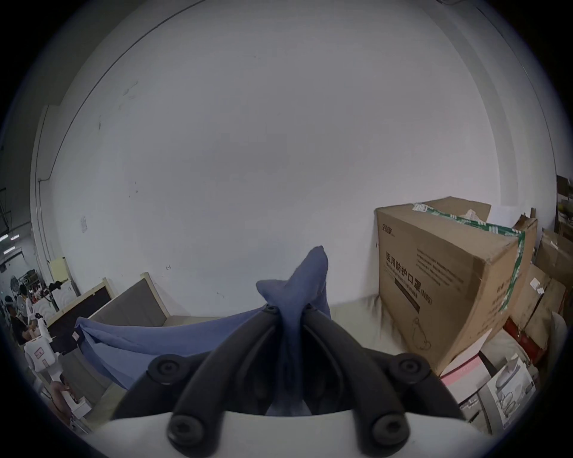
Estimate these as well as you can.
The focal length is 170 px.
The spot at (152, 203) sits 800 millimeters from the camera.
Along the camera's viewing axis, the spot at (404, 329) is 494 millimeters out.
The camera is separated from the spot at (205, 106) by 673 millimeters.
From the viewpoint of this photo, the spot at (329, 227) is 815 millimeters away.
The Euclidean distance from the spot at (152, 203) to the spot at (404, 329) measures 1423 millimeters.
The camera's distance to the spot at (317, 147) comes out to 724 millimeters.
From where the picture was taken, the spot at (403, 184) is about 730 millimeters away.
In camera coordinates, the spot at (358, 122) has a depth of 677 millimeters.
